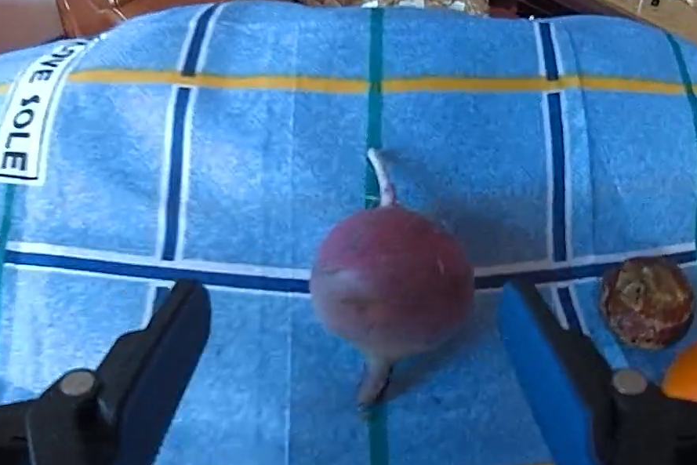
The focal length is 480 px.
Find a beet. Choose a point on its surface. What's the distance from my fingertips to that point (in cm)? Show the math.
Where the fingertips would meet: at (350, 287), depth ≈ 13.1 cm
Beet: at (393, 282), depth ≈ 13.5 cm
Ahead = object depth − fingertip depth = 13.5 − 13.1 = 0.4 cm
Right of the fingertips ≈ 1.2 cm
Down from the fingertips ≈ 0.0 cm
Distance = √(ahead² + right² + down²) = √(0.4² + 1.2² + 0.0²) = 1.3 cm
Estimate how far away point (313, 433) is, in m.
0.14
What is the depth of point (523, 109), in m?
0.19
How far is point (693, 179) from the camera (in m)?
0.18
